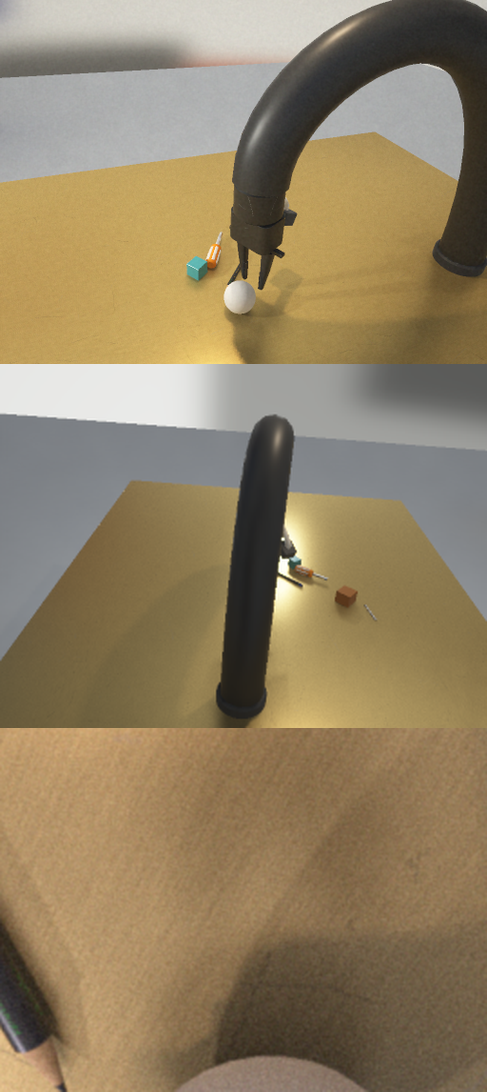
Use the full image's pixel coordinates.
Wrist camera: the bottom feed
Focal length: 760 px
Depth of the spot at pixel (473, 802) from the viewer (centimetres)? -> about 11.7 centimetres
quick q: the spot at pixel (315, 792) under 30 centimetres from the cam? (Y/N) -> Y
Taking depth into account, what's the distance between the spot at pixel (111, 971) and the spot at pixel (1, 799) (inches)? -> about 1.3 inches
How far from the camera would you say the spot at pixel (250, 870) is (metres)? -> about 0.121 metres
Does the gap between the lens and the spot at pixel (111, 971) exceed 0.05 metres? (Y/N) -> Y
